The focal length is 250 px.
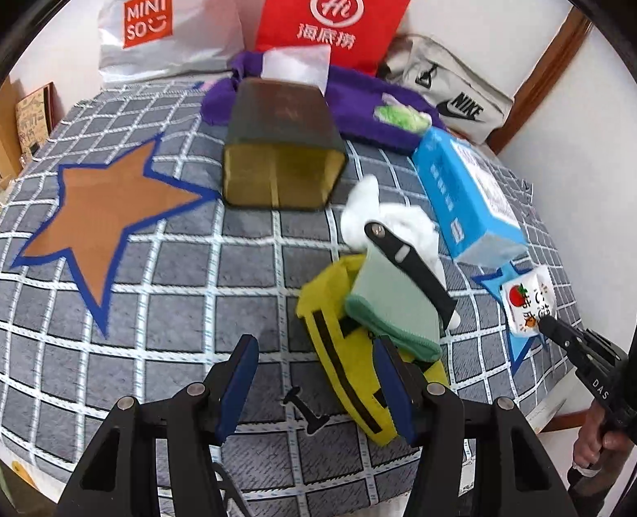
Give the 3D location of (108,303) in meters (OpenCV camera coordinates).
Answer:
(-0.130, 0.025, 0.114)

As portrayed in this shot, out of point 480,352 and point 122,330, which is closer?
point 122,330

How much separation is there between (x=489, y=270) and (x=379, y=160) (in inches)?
6.92

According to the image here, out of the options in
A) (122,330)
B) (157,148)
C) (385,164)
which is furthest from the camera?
(385,164)

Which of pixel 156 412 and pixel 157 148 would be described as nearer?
pixel 156 412

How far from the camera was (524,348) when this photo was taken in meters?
0.193

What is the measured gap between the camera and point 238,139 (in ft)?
0.424

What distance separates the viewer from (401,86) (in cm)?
38.0

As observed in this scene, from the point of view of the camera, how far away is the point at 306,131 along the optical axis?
148mm

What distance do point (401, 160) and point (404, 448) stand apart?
11.67 inches

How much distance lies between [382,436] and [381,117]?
1.155ft

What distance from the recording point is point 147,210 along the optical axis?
0.153 metres

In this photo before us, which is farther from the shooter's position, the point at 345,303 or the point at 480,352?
the point at 480,352

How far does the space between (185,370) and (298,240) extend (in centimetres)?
11.4

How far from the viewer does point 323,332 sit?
0.125m

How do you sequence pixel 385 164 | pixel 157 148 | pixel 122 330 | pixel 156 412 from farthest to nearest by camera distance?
pixel 385 164
pixel 157 148
pixel 122 330
pixel 156 412

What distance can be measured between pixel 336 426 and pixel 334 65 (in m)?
0.490

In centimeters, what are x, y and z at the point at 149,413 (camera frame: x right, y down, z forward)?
(-5.7, 5.1, 5.8)

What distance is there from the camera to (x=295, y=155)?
5.73 inches

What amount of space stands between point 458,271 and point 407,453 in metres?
0.166

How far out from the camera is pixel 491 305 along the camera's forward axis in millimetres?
206

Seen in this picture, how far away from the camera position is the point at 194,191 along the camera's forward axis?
0.171 meters

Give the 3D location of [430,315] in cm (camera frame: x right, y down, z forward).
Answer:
(7.2, 3.5, 14.7)
